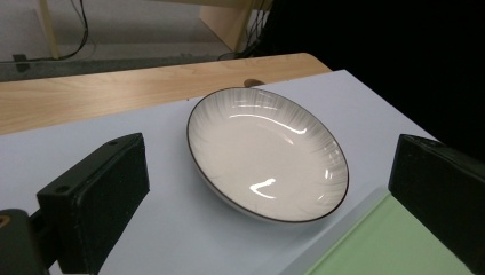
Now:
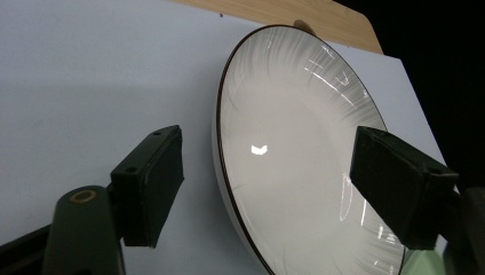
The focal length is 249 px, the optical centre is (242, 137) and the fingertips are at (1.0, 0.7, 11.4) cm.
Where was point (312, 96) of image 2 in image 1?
[261, 119]
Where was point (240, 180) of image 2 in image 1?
[217, 173]
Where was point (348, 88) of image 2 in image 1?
[281, 106]
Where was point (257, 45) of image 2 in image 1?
[207, 106]
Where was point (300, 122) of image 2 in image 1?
[257, 136]
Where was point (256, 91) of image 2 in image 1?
[219, 128]
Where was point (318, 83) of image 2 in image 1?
[260, 110]
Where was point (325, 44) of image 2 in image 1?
[251, 88]
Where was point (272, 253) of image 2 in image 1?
[246, 204]
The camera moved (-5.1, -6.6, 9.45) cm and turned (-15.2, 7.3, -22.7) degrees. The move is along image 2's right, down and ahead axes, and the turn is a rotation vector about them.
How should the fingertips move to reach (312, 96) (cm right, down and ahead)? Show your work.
In image 1: (261, 119)
Lens distortion: small
With the camera's turn undone = (261, 119) rotated by (15.2, -7.3, 22.7) degrees = (249, 55)
Parallax in x = 249 - 312 = -63 px
Pixels from centre = 249 - 242 = 7 px
Depth = (focal length × move right - pixels from centre × move ahead) / parallax = (249 × (-5.1) - 7 × 9.45) / (-63) = (-1269.9 - 66.15) / (-63) = -1336.05 / (-63) = 21.2 cm
Right of the camera = (x - centre x) × depth / focal length = (312 - 242) × 21.2 / 249 = 6.0 cm
Down from the camera = (y - centre y) × depth / focal length = (96 - 137) × 21.2 / 249 = -3.5 cm
Offset = (right, down, depth) - fingertips = (6.0, -3.5, 21.2) - (1.0, 0.7, 11.4) = (5.0, -4.2, 9.8) cm
Would closing now pinch that exact spot? no
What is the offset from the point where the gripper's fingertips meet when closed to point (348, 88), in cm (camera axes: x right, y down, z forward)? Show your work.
In image 1: (281, 106)
Lens distortion: small
With the camera's turn undone = (281, 106) rotated by (15.2, -7.3, 22.7) degrees = (274, 50)
Parallax in x = 274 - 348 = -74 px
Pixels from centre = 274 - 242 = 32 px
Depth = (focal length × move right - pixels from centre × move ahead) / parallax = (249 × (-5.1) - 32 × 9.45) / (-74) = (-1269.9 - 302.4) / (-74) = -1572.3 / (-74) = 21.2 cm
Right of the camera = (x - centre x) × depth / focal length = (348 - 242) × 21.2 / 249 = 9.0 cm
Down from the camera = (y - centre y) × depth / focal length = (88 - 137) × 21.2 / 249 = -4.2 cm
Offset = (right, down, depth) - fingertips = (9.0, -4.2, 21.2) - (1.0, 0.7, 11.4) = (8.0, -4.9, 9.8) cm
Would closing now pinch that exact spot? no
